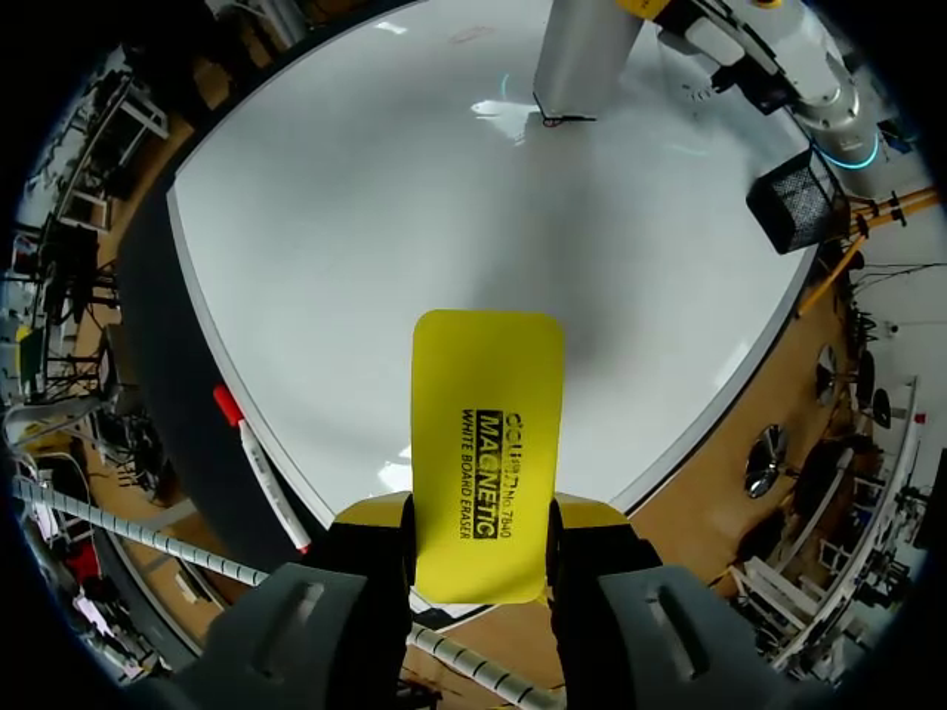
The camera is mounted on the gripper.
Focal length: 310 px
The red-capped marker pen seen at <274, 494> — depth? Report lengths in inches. around 7.6 inches
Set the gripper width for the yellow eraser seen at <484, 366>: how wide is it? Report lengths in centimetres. around 4.4 centimetres
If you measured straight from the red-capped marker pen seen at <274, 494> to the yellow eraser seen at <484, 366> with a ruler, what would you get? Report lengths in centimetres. around 22.2 centimetres
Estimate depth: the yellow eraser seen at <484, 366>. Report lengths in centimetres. around 9.2 centimetres
